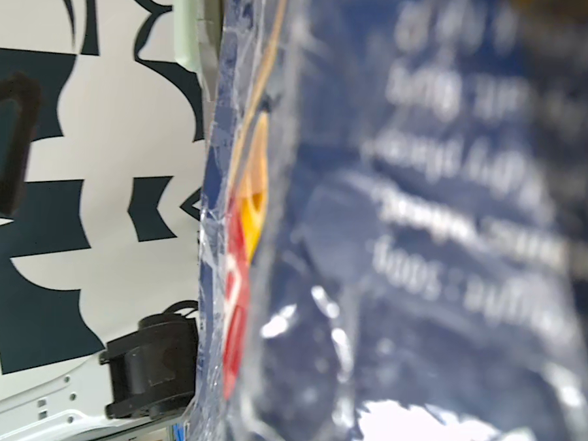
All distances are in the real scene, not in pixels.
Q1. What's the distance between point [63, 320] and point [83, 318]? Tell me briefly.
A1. About 2.6 cm, straight-line.

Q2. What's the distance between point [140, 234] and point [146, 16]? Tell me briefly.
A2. About 31.1 cm, straight-line.

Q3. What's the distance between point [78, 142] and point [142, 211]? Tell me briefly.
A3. About 12.7 cm, straight-line.

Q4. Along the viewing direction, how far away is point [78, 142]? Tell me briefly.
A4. It's 67.7 cm away.

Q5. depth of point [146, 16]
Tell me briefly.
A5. Roughly 67.9 cm from the viewpoint.

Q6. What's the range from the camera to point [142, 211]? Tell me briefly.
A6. 73.2 cm or so.

